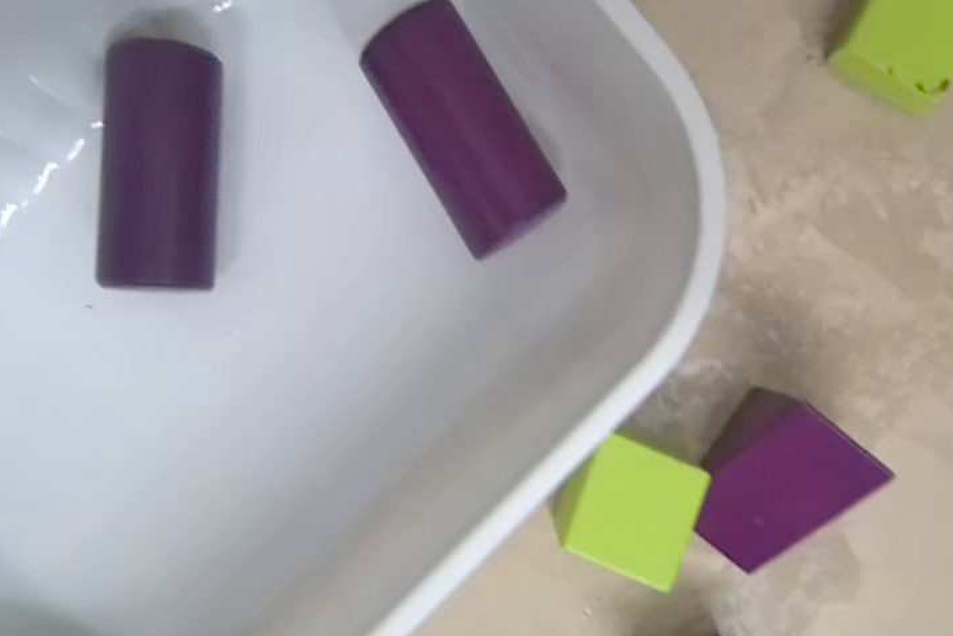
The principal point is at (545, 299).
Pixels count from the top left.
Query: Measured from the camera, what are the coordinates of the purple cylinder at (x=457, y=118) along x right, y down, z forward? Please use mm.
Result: [-13, -39, 224]
